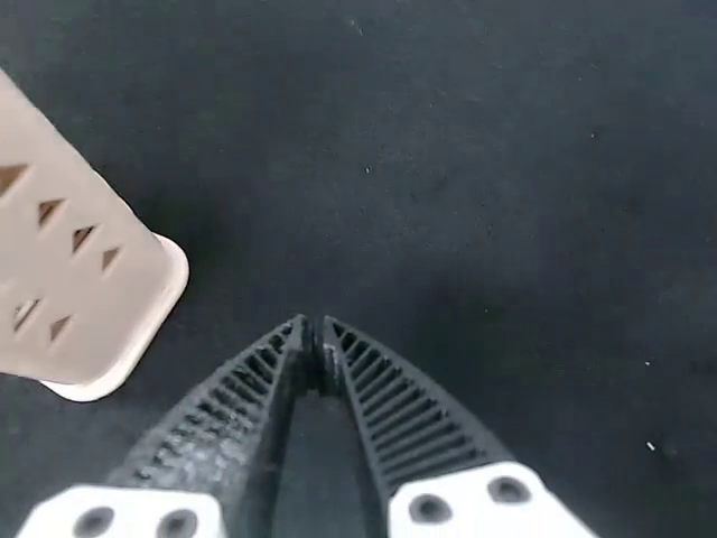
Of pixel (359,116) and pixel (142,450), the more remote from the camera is pixel (359,116).
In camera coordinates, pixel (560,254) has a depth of 20 centimetres.
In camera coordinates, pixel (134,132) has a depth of 23 centimetres.
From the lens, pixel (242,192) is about 22 centimetres away.
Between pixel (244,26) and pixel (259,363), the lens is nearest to pixel (259,363).
